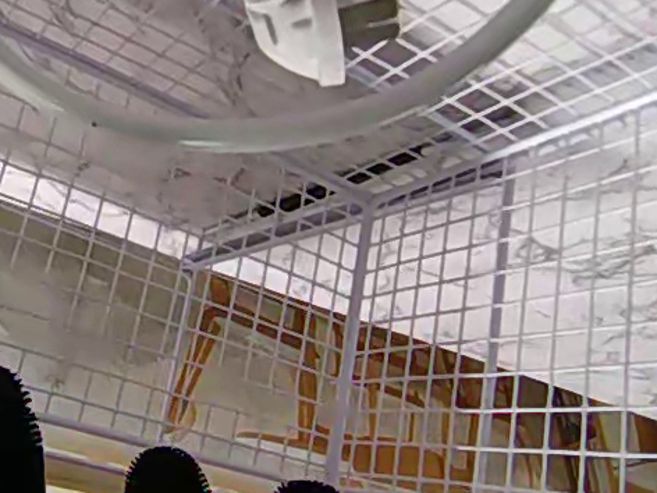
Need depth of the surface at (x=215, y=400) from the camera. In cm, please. Roughly 80cm from the viewpoint.
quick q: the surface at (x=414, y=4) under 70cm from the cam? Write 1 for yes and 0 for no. 1
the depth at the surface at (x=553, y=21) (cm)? Maybe 28cm.
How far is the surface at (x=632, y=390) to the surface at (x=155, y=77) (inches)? Around 22in.
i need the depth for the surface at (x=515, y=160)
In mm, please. 368mm, roughly.
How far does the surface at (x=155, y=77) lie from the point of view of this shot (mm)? Its depth is about 345mm.
